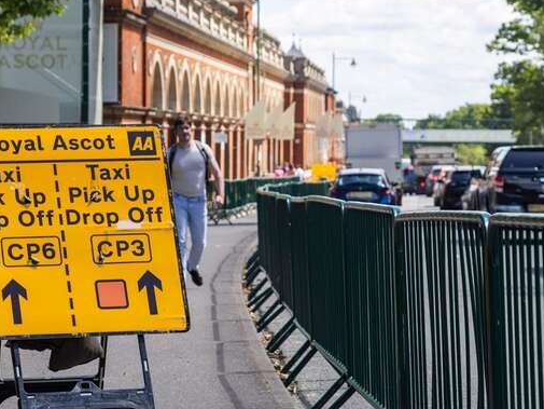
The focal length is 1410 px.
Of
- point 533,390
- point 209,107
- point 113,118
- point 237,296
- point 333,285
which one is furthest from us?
point 209,107

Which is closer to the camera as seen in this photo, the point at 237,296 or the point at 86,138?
the point at 86,138

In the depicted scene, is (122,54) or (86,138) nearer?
(86,138)

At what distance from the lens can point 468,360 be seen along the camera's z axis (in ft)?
16.9

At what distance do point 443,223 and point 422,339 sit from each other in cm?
68

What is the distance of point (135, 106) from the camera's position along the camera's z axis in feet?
158

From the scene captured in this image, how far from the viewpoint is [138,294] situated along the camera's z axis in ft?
22.9

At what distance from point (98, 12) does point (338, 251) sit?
2383cm

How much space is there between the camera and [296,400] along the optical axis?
845 cm

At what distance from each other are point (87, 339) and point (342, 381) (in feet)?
4.58

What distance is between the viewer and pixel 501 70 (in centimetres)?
6519

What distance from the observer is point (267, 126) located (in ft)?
167

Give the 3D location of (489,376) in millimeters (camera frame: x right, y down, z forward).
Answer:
(733, 577, 4737)

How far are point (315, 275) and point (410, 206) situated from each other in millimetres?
51643

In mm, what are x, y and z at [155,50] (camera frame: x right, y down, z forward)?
(-4333, -5737, 52429)

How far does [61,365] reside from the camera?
7412 mm

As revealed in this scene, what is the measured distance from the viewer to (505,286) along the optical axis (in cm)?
457

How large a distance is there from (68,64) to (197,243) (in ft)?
58.7

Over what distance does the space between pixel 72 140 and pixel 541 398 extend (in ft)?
11.8

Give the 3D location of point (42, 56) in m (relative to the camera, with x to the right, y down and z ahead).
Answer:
(-5.36, -3.44, 32.89)

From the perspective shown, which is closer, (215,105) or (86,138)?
(86,138)

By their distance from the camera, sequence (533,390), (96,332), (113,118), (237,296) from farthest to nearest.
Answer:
1. (113,118)
2. (237,296)
3. (96,332)
4. (533,390)

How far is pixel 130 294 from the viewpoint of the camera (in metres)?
6.97
